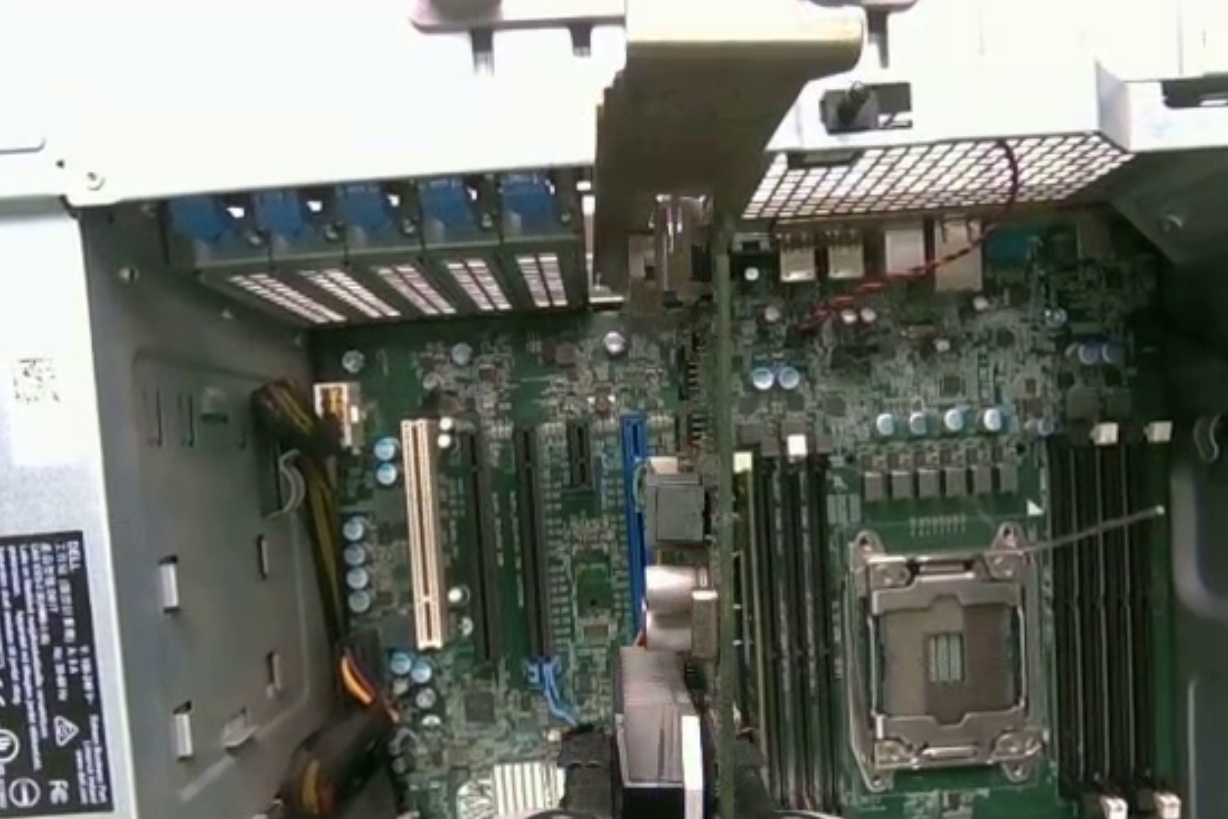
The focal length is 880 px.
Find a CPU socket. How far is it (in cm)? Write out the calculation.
Location: (947, 685)
Edge pixels: (939, 553), (952, 765)
Apparent size = √((952 - 939)² + (765 - 553)²) = 212 px
Actual size ≈ 8.3 cm
Distance from the camera = focal length · actual size / apparent size = 880 · 8.3 / 212 = 34.5 cm
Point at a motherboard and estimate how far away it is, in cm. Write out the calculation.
Location: (947, 493)
Edge pixels: (347, 604), (1167, 560)
Apparent size = √((1167 - 347)² + (604 - 560)²) = 821 px
Actual size ≈ 31.8 cm
Distance from the camera = focal length · actual size / apparent size = 880 · 31.8 / 821 = 34.1 cm
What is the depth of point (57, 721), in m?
0.20
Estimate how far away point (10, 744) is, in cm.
19.8
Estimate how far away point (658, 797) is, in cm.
11.8
